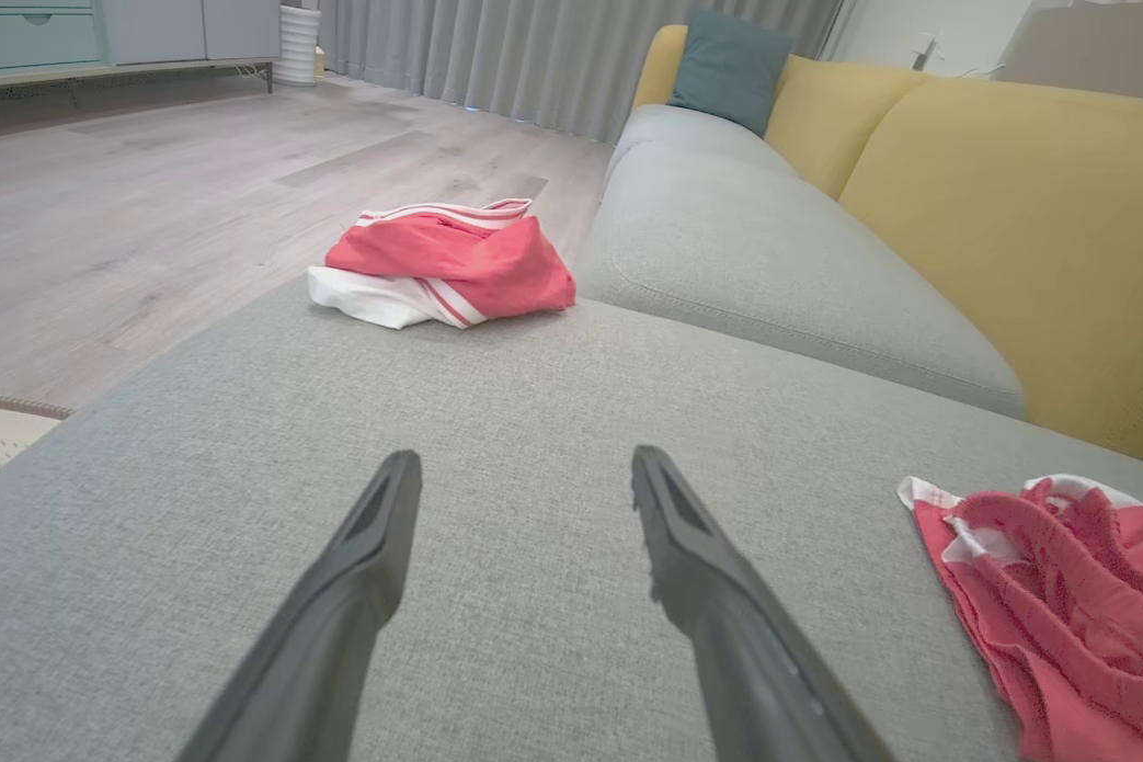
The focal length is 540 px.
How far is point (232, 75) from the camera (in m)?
2.73
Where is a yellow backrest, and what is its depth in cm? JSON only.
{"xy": [1037, 190], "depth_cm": 75.0}
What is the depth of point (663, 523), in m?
0.08
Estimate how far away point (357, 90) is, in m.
3.11
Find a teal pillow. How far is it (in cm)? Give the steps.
Pixel: (735, 53)
Edges: (683, 56), (775, 86)
Apparent size = √((775 - 683)² + (86 - 56)²) = 97 px
Actual size ≈ 42.6 cm
Depth = focal length · actual size / apparent size = 540 · 42.6 / 97 = 237.2 cm
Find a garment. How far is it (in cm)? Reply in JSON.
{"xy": [458, 264], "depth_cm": 35.2}
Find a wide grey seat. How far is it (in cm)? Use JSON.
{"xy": [38, 639], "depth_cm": 17.3}
